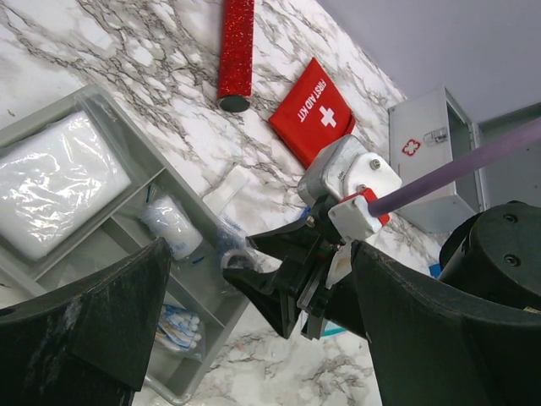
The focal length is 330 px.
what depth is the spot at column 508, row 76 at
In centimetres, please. 73.3 centimetres.
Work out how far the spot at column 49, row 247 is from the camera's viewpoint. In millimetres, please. 233 millimetres.
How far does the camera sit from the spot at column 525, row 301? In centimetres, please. 13.6 centimetres.
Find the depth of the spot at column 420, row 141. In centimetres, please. 63.6 centimetres.
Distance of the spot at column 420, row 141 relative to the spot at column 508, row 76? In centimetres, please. 30.9 centimetres.
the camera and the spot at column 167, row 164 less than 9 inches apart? No.
